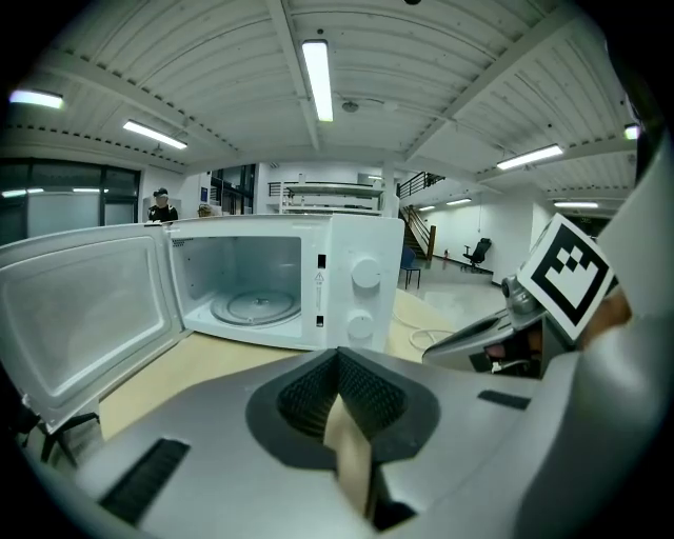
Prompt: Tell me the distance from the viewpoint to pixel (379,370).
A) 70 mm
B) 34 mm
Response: A

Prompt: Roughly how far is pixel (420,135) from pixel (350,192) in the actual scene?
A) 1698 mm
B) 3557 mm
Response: A

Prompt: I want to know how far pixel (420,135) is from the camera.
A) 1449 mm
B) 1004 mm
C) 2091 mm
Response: C

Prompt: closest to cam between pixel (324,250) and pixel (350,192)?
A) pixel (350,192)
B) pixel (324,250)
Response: B

